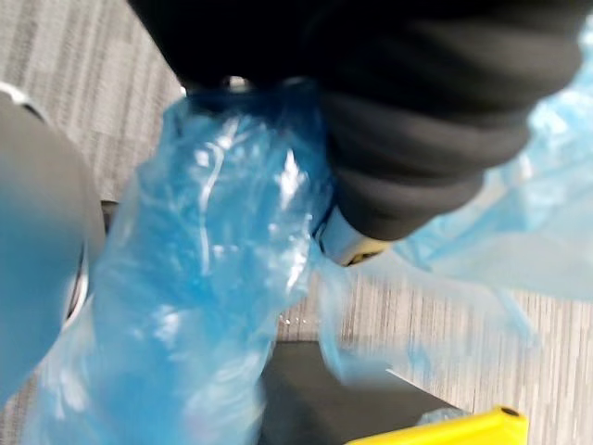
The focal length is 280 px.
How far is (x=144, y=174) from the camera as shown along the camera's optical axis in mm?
97

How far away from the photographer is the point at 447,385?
85.7cm

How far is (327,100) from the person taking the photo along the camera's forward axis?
6.1cm

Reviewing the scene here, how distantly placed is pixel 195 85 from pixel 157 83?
0.526m

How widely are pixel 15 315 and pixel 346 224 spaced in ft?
0.507

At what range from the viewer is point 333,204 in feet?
0.305

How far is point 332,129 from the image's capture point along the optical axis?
0.220 feet

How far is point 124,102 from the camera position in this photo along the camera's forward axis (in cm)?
48.2

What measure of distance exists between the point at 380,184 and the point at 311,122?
1.35 inches

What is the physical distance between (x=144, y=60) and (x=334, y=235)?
582 millimetres

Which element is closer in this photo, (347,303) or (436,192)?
(436,192)

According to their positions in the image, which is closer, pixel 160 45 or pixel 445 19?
pixel 445 19

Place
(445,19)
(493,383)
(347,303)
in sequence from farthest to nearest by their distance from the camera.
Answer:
(493,383) → (347,303) → (445,19)

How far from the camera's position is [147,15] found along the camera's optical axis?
0.207 ft

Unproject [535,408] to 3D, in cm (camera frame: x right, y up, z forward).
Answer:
(92.9, -72.1, 110.7)

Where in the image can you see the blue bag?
[214,306]

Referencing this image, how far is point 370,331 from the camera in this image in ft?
2.369

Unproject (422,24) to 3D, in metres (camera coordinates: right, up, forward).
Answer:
(0.018, 0.031, 0.043)
